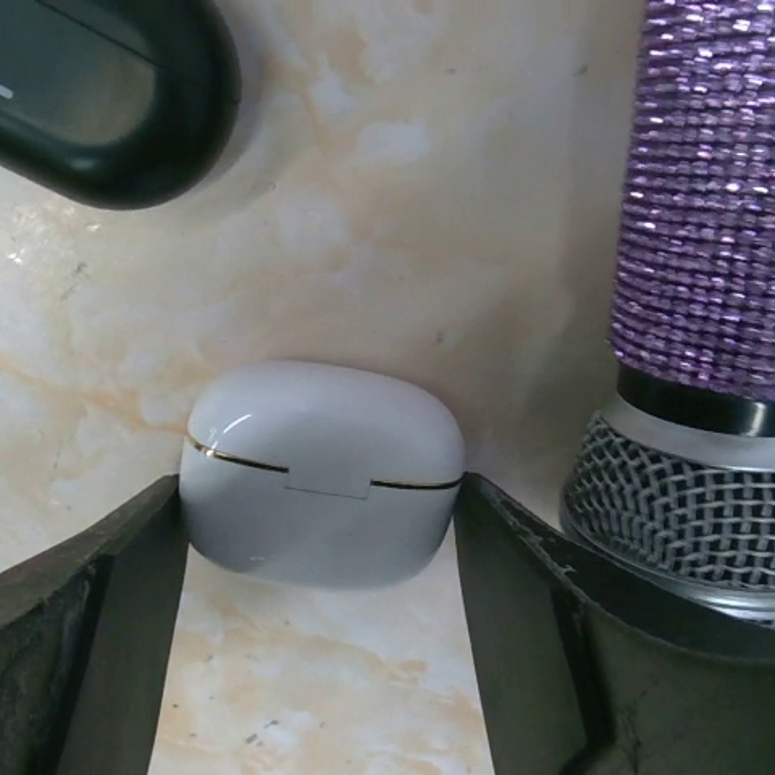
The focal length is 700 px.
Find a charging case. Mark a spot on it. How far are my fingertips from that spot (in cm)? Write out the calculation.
Where the fingertips would meet: at (321, 489), depth ≈ 14.9 cm
Charging case: at (322, 451), depth ≈ 12.6 cm
Ahead = object depth − fingertip depth = 12.6 − 14.9 = -2.3 cm
Right of the fingertips ≈ 0.1 cm
Down from the fingertips ≈ -1.0 cm
Distance = √(ahead² + right² + down²) = √((-2.3)² + 0.1² + (-1.0)²) = 2.5 cm
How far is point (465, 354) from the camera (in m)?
0.14
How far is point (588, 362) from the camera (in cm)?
14.6
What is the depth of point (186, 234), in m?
0.13
